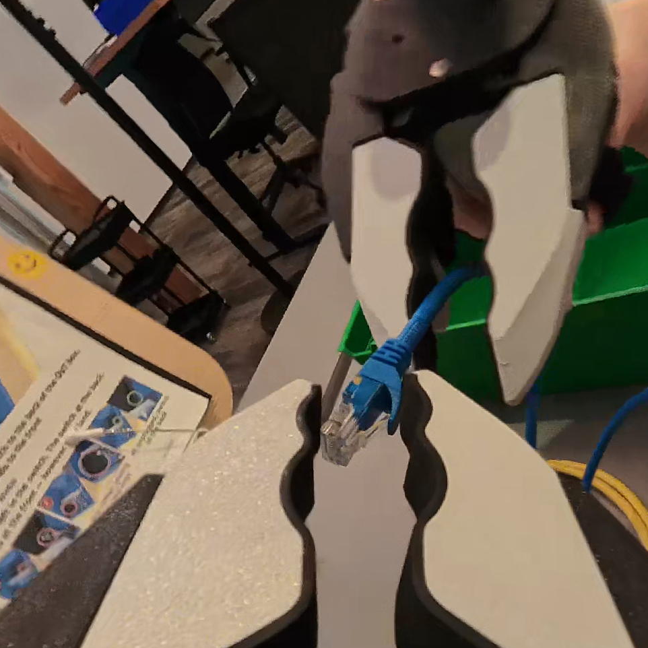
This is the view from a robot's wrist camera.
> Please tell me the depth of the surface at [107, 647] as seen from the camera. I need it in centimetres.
That's 6.2 centimetres.
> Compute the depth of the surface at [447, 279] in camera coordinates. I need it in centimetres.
I'd estimate 18.2 centimetres.
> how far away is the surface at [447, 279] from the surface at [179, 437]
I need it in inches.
Approximately 11.7 inches.
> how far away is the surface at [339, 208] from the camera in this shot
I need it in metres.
It's about 0.199 metres away.
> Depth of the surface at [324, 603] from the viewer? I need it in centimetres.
40.5 centimetres from the camera.
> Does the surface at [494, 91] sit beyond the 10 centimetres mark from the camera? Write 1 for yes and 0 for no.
1
